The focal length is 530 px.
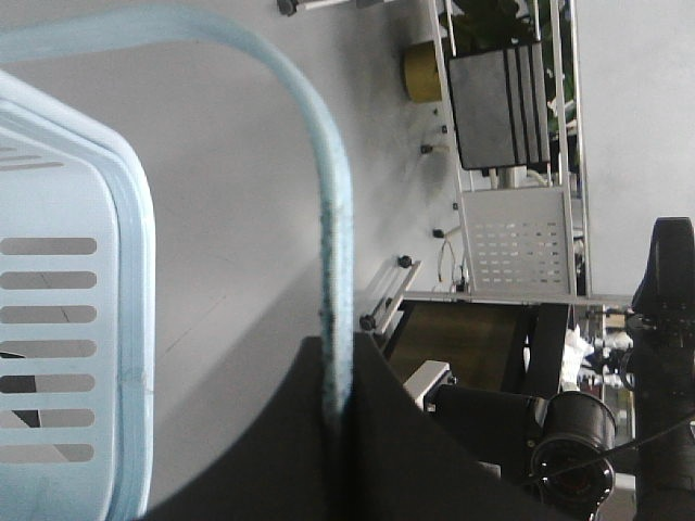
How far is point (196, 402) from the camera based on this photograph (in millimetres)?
1318

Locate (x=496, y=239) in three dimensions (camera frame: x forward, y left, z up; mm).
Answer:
(2054, -619, -5)

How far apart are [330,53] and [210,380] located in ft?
3.984

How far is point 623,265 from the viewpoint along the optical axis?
6.173 feet

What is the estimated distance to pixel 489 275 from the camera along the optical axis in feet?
6.986

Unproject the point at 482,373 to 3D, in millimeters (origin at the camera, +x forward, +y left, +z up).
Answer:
(1952, -536, -492)

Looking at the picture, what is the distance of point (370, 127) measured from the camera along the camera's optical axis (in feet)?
7.217

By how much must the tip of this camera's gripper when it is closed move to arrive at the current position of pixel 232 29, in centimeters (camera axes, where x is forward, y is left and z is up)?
(3.6, 3.0, 9.0)

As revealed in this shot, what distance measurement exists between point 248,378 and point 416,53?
1.802 metres

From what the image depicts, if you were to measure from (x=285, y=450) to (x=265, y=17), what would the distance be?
1.693 metres

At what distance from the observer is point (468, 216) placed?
6.870ft

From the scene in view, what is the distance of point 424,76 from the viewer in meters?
2.562

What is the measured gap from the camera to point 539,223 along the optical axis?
1.954 m

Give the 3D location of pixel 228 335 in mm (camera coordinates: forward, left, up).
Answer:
(1416, 277, -258)

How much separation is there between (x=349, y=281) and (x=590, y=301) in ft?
6.941

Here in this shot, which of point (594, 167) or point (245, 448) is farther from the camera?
point (594, 167)

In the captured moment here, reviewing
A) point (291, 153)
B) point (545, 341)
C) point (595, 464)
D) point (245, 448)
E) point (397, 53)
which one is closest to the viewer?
point (245, 448)

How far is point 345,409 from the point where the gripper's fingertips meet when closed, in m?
0.016

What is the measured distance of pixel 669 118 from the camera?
163.4cm

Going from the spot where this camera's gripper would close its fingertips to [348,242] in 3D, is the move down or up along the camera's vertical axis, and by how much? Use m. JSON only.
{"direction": "up", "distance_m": 0.029}

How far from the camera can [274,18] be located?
164.9 cm

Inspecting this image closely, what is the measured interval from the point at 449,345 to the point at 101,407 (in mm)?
1983

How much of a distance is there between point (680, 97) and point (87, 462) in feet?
5.985

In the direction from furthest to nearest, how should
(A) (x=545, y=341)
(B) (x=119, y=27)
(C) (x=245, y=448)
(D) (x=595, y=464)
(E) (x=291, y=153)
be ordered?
(A) (x=545, y=341)
(E) (x=291, y=153)
(D) (x=595, y=464)
(B) (x=119, y=27)
(C) (x=245, y=448)

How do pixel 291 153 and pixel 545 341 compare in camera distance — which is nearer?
pixel 291 153

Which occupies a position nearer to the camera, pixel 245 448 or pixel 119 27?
pixel 245 448

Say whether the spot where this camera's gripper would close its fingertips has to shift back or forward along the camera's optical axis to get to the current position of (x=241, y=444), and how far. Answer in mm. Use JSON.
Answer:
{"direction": "back", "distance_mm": 45}
